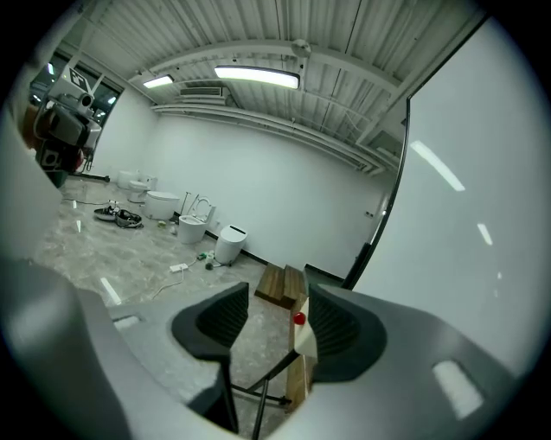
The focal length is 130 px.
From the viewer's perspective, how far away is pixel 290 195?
243.1cm

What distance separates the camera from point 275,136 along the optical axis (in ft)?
7.89

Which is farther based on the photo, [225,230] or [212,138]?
[212,138]

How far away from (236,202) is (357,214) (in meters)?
2.41

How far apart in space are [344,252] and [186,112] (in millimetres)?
5201

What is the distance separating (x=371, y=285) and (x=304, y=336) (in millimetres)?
178

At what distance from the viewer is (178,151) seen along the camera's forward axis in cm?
265.7

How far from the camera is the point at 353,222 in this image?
91.75 inches

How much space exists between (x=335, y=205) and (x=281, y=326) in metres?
2.14

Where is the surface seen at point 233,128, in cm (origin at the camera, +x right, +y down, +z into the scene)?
(-94.1, -203.3, 248.7)

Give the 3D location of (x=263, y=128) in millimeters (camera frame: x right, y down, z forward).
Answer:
(-247, -1851, 2324)

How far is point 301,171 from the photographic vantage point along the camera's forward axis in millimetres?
2390

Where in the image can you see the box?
(305, 341)

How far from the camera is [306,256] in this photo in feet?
8.07

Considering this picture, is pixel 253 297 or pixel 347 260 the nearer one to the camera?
pixel 253 297

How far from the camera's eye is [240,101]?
213.1 cm

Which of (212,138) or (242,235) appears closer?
(242,235)

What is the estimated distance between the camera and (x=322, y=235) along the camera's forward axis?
2.41 meters
